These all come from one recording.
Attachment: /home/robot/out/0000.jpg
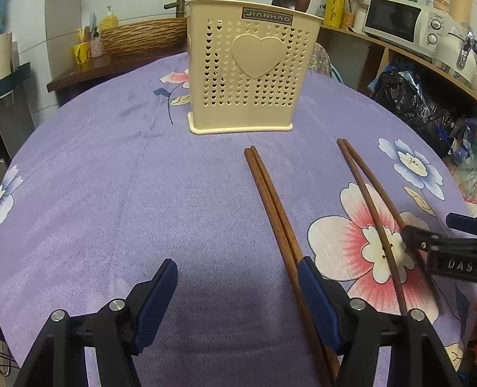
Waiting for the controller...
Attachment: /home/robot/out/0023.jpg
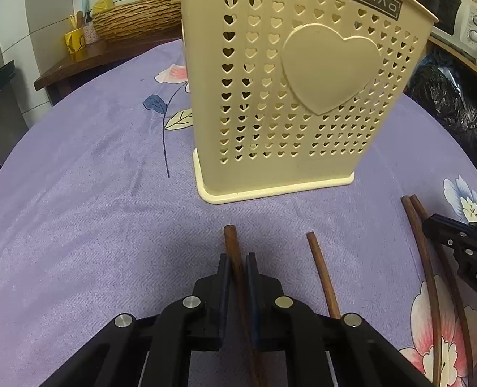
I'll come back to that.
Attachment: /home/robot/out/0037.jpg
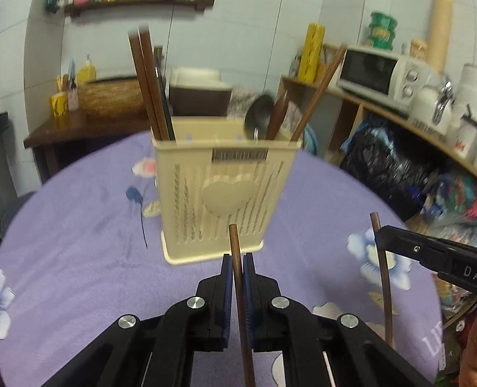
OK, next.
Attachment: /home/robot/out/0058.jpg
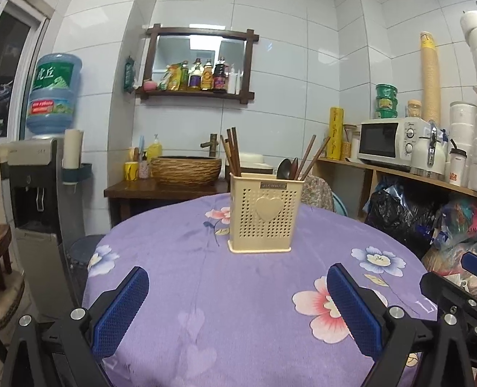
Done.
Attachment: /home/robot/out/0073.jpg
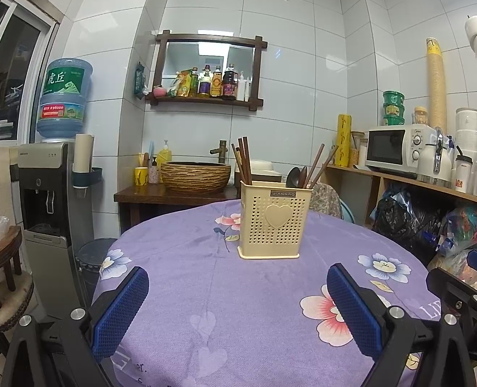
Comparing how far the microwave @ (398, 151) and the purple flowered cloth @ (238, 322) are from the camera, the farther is the microwave.
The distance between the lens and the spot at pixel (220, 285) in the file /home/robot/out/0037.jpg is 9 centimetres.
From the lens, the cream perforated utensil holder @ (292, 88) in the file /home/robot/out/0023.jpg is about 9 centimetres away.
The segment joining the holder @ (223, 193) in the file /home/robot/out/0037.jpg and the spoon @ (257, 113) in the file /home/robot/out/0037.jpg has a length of 10 centimetres.
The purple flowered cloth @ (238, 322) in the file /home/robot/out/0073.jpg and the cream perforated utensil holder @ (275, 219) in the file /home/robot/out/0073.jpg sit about 23 centimetres from each other.
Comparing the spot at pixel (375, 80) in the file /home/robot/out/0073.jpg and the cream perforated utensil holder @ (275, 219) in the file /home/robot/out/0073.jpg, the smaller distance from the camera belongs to the cream perforated utensil holder @ (275, 219) in the file /home/robot/out/0073.jpg.
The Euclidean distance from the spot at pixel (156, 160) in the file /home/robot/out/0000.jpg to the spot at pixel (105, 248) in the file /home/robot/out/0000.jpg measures 10 centimetres.
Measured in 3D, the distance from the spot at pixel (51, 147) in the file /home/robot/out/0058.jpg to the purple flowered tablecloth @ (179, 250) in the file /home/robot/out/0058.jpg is 74 centimetres.
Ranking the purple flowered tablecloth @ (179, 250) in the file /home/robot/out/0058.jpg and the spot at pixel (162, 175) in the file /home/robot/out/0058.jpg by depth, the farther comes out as the spot at pixel (162, 175) in the file /home/robot/out/0058.jpg.
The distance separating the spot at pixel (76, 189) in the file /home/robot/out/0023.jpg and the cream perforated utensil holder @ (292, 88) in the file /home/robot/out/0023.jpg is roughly 18 centimetres.
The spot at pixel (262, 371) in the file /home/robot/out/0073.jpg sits 18 centimetres from the camera.
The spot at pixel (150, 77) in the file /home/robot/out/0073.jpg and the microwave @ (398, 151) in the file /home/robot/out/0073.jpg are 156 centimetres apart.
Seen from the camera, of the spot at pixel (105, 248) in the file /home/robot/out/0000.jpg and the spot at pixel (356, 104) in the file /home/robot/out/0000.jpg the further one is the spot at pixel (356, 104) in the file /home/robot/out/0000.jpg.
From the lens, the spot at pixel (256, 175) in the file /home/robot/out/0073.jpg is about 100 centimetres away.
